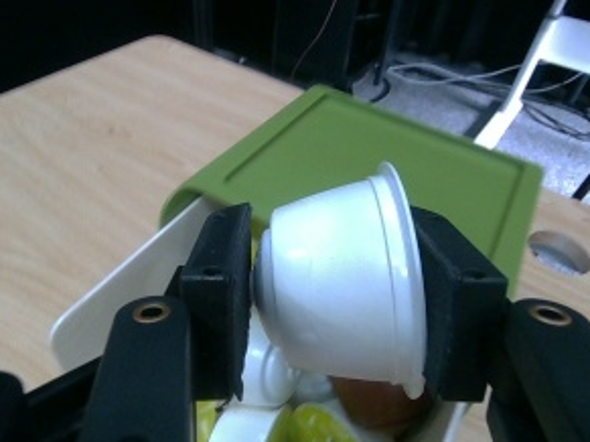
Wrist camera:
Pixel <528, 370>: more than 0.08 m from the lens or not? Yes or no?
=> No
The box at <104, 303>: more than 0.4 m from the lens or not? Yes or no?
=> No
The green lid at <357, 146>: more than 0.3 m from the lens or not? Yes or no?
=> No
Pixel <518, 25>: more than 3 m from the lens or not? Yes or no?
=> No
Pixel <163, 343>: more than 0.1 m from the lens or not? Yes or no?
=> No
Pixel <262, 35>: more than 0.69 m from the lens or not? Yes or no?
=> Yes
